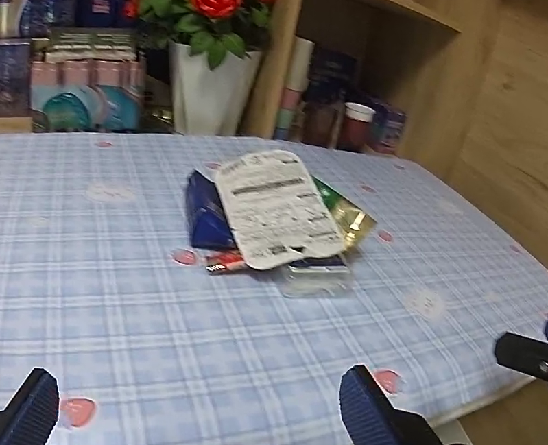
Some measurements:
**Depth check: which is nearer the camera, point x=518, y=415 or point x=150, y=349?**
point x=150, y=349

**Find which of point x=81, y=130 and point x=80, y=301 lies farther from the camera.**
point x=81, y=130

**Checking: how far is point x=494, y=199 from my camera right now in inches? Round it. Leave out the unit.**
36

